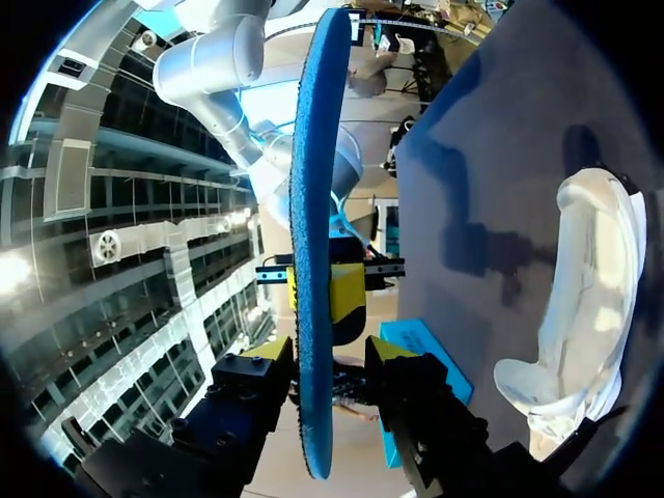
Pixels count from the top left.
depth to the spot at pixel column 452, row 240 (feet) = 1.5
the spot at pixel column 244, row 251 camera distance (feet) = 22.6
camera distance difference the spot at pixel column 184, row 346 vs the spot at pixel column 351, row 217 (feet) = 6.0
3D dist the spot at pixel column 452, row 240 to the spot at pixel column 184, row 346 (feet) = 18.9
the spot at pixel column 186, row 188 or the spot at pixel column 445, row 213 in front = spot at pixel column 445, row 213
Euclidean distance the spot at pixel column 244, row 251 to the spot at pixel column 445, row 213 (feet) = 23.4
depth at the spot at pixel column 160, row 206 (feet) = 12.7
